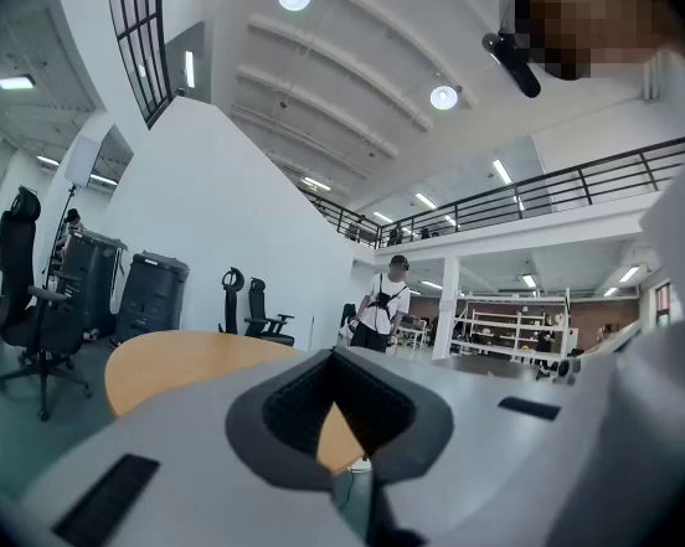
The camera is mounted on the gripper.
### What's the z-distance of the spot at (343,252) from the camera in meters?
3.49 meters

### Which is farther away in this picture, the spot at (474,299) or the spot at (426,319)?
The spot at (426,319)

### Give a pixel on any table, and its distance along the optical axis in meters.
(171,360), 0.49 meters

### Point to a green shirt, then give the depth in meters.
This photo doesn't show any green shirt.

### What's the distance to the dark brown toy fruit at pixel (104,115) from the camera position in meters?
There isn't a dark brown toy fruit in this view.

